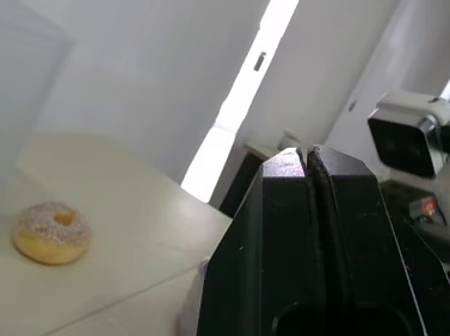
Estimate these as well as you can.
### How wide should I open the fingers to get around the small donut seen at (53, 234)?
73mm

